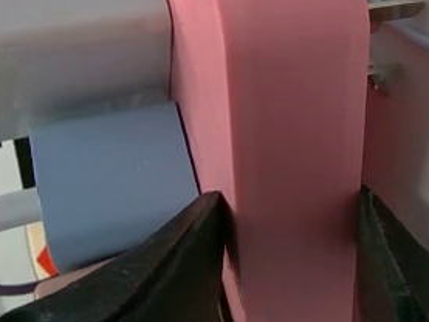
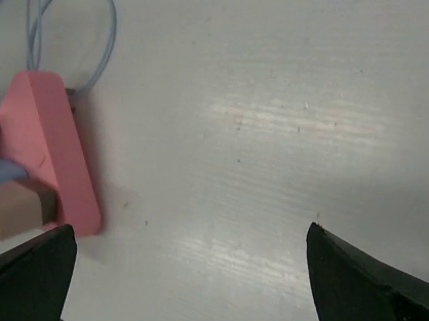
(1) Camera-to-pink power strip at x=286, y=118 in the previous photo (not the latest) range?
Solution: 0.121 meters
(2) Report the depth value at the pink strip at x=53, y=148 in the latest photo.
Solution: 0.297 meters
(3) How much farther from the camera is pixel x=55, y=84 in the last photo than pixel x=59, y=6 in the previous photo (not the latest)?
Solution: 0.154 meters
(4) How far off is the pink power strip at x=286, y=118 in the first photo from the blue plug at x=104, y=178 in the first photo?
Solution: 0.072 meters
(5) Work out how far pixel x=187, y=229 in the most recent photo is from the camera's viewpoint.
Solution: 0.270 meters
